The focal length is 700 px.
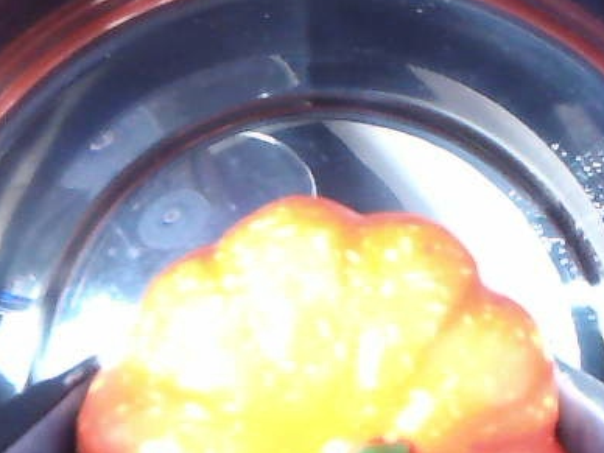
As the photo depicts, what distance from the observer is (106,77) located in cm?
15.4

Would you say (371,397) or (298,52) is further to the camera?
(298,52)

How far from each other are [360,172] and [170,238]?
5.2cm

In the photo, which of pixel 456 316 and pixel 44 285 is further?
pixel 44 285

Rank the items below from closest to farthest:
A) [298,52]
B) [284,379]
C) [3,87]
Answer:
[284,379], [3,87], [298,52]

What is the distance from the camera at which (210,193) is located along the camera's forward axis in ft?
0.60

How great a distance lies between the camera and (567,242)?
180 millimetres

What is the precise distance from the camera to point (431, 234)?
0.10m

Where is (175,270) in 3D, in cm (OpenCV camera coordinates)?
(-1.8, 0.6, 10.2)

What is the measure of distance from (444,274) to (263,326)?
2.6cm

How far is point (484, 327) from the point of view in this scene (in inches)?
3.79

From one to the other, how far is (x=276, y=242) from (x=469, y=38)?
86mm

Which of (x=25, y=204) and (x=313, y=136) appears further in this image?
(x=313, y=136)

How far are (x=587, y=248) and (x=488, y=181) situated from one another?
30mm

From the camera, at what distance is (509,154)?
180mm

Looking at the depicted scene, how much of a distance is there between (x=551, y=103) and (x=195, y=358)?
4.31 inches

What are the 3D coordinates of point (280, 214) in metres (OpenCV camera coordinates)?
(-0.003, -0.002, 0.101)

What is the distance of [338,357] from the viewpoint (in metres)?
0.09

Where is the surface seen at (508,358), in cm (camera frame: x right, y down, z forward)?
(2.8, 1.8, 9.4)

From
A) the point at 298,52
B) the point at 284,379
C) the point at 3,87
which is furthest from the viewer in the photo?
the point at 298,52

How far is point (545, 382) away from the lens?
9.6 cm

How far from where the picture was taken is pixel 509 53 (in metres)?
0.16

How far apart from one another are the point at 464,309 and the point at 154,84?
0.10 metres
